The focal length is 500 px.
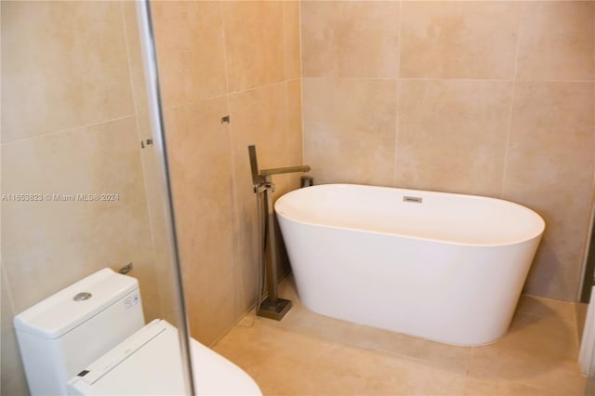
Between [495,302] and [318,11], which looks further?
[318,11]

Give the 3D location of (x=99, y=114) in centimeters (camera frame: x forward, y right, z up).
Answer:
(176, -69, 29)

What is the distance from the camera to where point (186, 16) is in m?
2.13

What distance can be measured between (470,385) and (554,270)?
3.37 ft

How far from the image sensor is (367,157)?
3.15 m

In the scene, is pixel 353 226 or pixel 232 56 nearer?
pixel 232 56

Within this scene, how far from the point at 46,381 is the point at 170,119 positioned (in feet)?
3.59

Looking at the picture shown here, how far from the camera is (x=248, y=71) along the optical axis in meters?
2.60

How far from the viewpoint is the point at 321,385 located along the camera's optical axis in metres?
2.29

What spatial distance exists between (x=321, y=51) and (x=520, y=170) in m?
1.35

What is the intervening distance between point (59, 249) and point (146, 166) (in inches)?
17.1

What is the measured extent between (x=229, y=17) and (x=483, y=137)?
1.53 m

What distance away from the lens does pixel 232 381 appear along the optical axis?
167 centimetres

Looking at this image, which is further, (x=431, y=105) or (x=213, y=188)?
(x=431, y=105)

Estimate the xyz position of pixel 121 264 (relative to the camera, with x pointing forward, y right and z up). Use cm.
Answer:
(192, -67, -25)

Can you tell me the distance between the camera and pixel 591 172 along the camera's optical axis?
8.73 ft

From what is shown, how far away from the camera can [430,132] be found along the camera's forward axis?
295cm

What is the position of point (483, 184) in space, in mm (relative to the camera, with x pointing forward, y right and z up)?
(2912, 1077, 78)

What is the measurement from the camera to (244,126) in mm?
2617

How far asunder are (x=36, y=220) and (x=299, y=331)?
5.00 feet

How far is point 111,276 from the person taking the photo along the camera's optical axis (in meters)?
1.84
